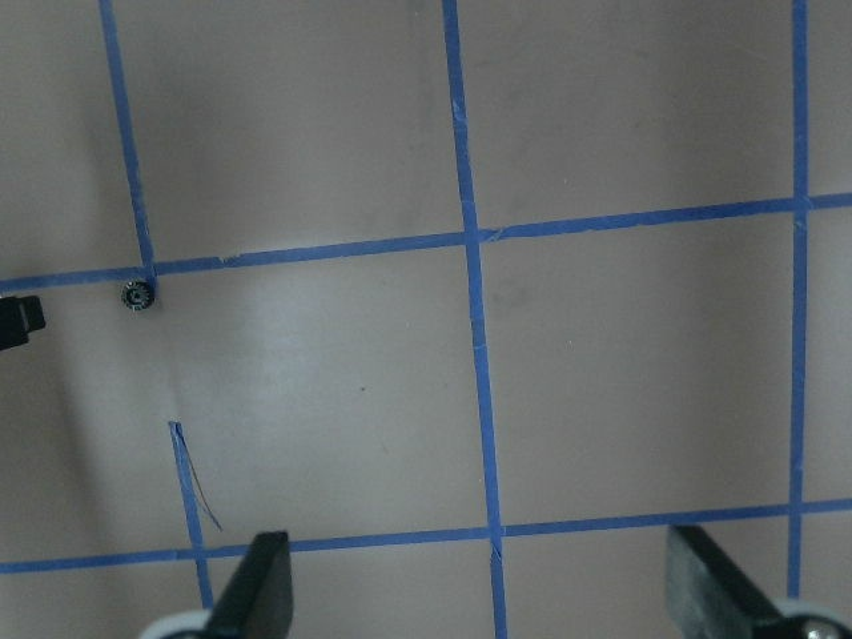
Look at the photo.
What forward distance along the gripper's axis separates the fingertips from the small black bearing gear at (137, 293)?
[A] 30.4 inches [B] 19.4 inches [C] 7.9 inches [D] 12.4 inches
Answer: D
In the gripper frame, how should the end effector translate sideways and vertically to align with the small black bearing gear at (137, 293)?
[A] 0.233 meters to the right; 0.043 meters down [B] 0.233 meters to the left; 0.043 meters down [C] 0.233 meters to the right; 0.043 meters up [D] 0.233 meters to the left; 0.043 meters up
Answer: D
